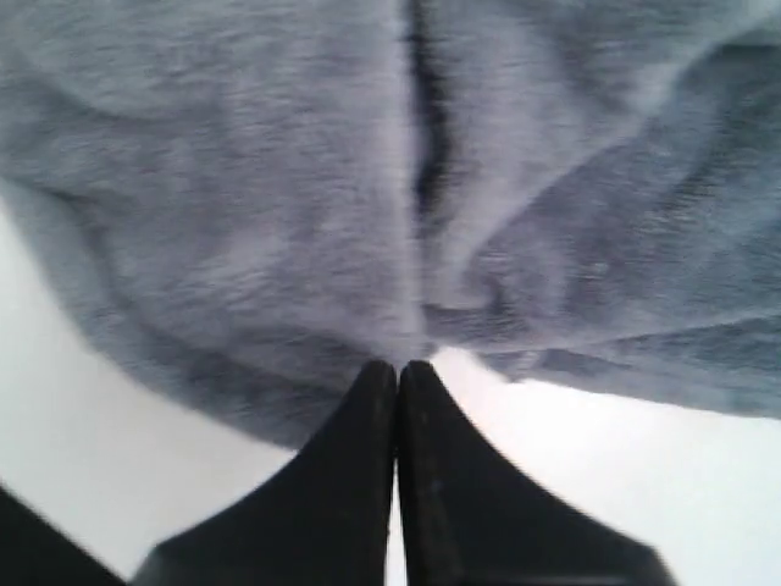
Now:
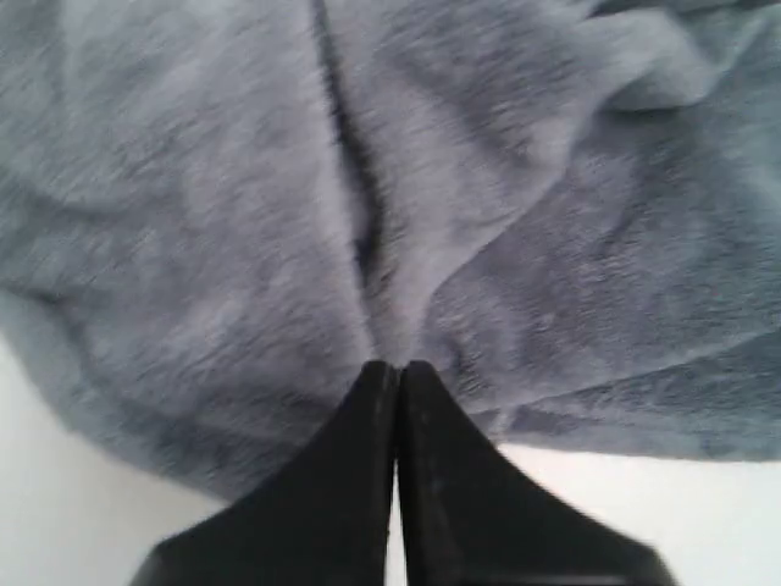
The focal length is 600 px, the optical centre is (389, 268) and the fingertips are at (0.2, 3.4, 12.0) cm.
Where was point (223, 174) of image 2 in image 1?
[277, 98]
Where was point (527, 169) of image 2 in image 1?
[618, 115]
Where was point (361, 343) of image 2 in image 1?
[409, 294]
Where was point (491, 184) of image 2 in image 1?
[572, 129]
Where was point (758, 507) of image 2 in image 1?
[774, 461]
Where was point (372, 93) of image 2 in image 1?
[460, 17]
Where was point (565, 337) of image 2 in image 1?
[614, 289]
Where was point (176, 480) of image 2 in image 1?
[204, 415]
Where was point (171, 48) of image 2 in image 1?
out of view
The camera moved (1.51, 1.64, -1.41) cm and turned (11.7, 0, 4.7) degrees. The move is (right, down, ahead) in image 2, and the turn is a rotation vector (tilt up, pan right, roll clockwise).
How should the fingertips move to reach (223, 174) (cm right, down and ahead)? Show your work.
Same point in image 1: (277, 98)
Lens distortion: small
With the camera's turn undone = (277, 98) rotated by (-11.7, 0, -4.7) degrees = (273, 234)
Disparity in y = 234 − 174 = 60 px
Pixels from centre = 234 − 268 = -34 px
Depth = (focal length × move down − pixels from centre × move ahead) / disparity = (600 × 1.64 − (-34) × (-1.41)) / 60 = (984 − 47.94) / 60 = 936.06 / 60 = 15.6 cm
Right of the camera = (x − centre x) × depth / focal length = (223 − 389) × 15.6 / 600 = -4.3 cm
Down from the camera = (y − centre y) × depth / focal length = (174 − 268) × 15.6 / 600 = -2.4 cm
From the fingertips = (right, down, depth) − fingertips = (-4.3, -2.4, 15.6) − (0.2, 3.4, 12.0) = (-4.5, -5.8, 3.6) cm
Would closing now pinch that exact spot? no
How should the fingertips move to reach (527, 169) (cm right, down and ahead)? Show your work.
Same point in image 1: (618, 115)
Lens distortion: small
With the camera's turn undone = (618, 115) rotated by (-11.7, 0, -4.7) degrees = (603, 223)
Disparity in x = 603 − 527 = 76 px
Pixels from centre = 603 − 389 = 214 px
Depth = (focal length × move right − pixels from centre × move ahead) / disparity = (600 × 1.51 − 214 × (-1.41)) / 76 = (906 − (-301.74)) / 76 = 1207.74 / 76 = 15.9 cm
Right of the camera = (x − centre x) × depth / focal length = (527 − 389) × 15.9 / 600 = 3.7 cm
Down from the camera = (y − centre y) × depth / focal length = (169 − 268) × 15.9 / 600 = -2.6 cm
From the fingertips = (right, down, depth) − fingertips = (3.7, -2.6, 15.9) − (0.2, 3.4, 12.0) = (3.5, -6.0, 3.9) cm
Would closing now pinch that exact spot? no
